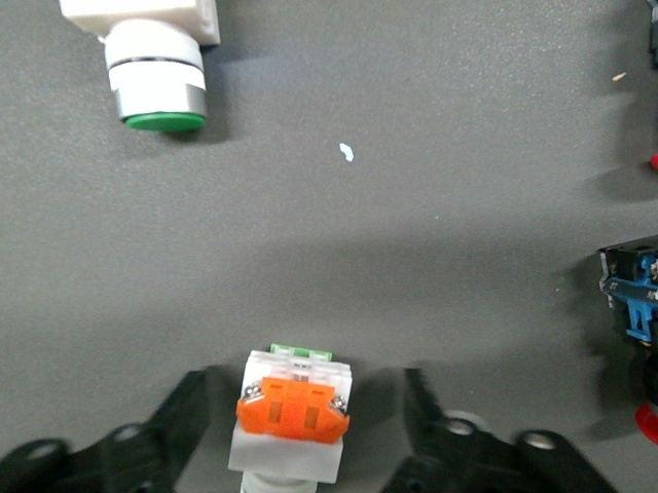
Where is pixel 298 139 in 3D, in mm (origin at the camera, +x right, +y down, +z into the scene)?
(-12, -40, 144)

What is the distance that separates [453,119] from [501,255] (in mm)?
55

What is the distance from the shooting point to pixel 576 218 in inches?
6.01

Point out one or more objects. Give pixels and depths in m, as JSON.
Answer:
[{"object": "white button", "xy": [292, 412], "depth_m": 0.130}]

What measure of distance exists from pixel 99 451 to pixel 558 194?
17.3cm

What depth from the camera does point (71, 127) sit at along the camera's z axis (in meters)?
0.140

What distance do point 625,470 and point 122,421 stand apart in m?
0.211

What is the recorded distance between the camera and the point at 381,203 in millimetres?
149

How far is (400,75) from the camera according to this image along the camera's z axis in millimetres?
142

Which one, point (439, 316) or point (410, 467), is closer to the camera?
point (410, 467)

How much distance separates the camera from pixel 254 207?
14.7 centimetres

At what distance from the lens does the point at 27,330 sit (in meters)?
0.150

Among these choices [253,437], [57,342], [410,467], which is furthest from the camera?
[57,342]

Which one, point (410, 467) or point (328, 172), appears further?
point (328, 172)

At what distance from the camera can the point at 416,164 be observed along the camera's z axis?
14.7 cm

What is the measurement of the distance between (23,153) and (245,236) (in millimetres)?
83

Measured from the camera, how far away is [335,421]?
0.131 meters

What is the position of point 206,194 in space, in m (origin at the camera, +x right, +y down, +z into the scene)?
(-0.046, -0.021, 0.145)
